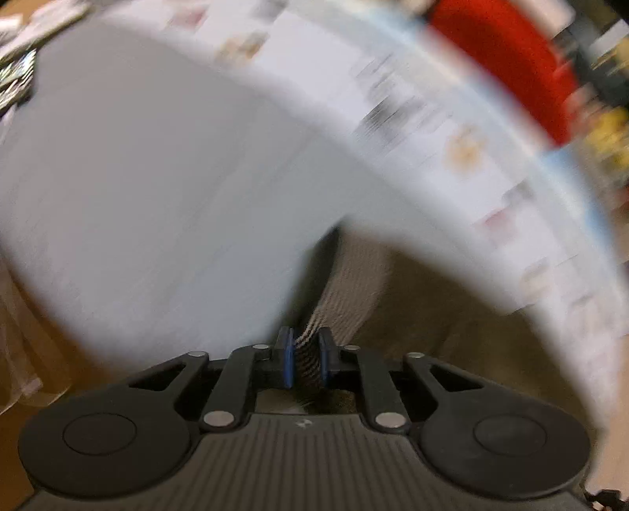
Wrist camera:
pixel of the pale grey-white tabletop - (x=157, y=177)
